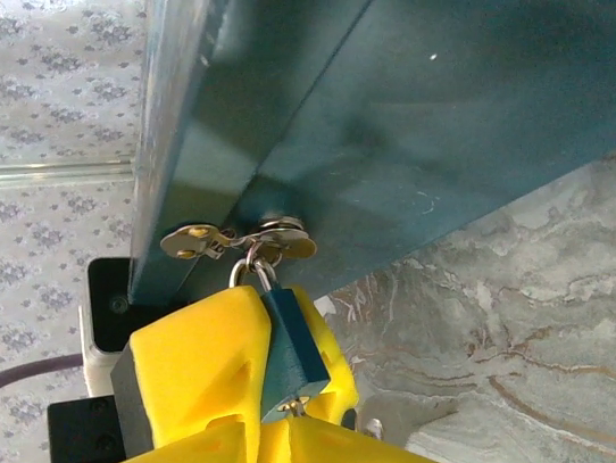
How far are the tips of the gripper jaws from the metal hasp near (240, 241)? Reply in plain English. Roughly 4.6 cm.
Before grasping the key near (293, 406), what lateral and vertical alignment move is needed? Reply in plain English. Slide 0.6 cm right and 0.1 cm up.
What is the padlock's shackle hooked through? The padlock's shackle is hooked through the metal latch.
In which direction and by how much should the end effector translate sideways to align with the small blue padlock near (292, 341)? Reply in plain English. Roughly 0.5 cm right for the small blue padlock near (292, 341).
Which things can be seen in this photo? The photo shows a dark teal box-like object, a metal latch, a blue padlock, yellow gripper fingers, black parts, a dark cable, a marble-patterned surface and a floral-patterned surface.
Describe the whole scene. Yellow gripper fingers are around a small blue padlock that hangs from a metal latch on a dark teal, box-like object. The object sits near a grey marble-patterned surface, with a pale floral-patterned surface on the other side. Some black parts and a dark cable are visible near the gripper.
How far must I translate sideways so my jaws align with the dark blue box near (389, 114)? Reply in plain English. It comes to 1.7 cm right.
